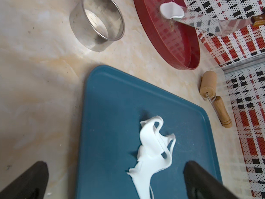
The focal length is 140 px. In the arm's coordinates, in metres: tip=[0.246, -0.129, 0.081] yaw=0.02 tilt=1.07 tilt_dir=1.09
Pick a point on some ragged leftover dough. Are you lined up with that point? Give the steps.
Ragged leftover dough: pixel (151, 155)
Going straight down, the gripper lands at: (68, 165)
Error right in the picture ≈ 0.119 m
Error up in the picture ≈ 0.009 m
Picture right, in the arm's axes = (cos(yaw), sin(yaw)) = (cos(0.02), sin(0.02)) = (1.000, 0.020)
Picture up, in the arm's axes = (-sin(yaw), cos(yaw)) = (-0.020, 1.000)
Move = error right × picture right + error up × picture up = 0.119 × (1.000, 0.020) + 0.009 × (-0.020, 1.000) = (0.119, 0.011) m
Goal = tip + move = (0.246, -0.129) + (0.119, 0.011) = (0.365, -0.118) m
Distance to move = √(0.119² + 0.011²) = 0.120 m
Lined up (within 0.02 m)? 0.120 ≥ 0.02, so no
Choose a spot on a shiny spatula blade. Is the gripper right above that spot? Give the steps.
Shiny spatula blade: pixel (204, 24)
Going straight down, the gripper lands at: (68, 165)
Error right in the picture ≈ 0.296 m
Error up in the picture ≈ 0.302 m
Picture right, in the arm's axes = (cos(yaw), sin(yaw)) = (cos(0.02), sin(0.02)) = (1.000, 0.020)
Picture up, in the arm's axes = (-sin(yaw), cos(yaw)) = (-0.020, 1.000)
Move = error right × picture right + error up × picture up = 0.296 × (1.000, 0.020) + 0.302 × (-0.020, 1.000) = (0.290, 0.308) m
Goal = tip + move = (0.246, -0.129) + (0.290, 0.308) = (0.536, 0.179) m
Distance to move = √(0.290² + 0.308²) = 0.423 m
Lined up (within 0.02 m)? 0.423 ≥ 0.02, so no
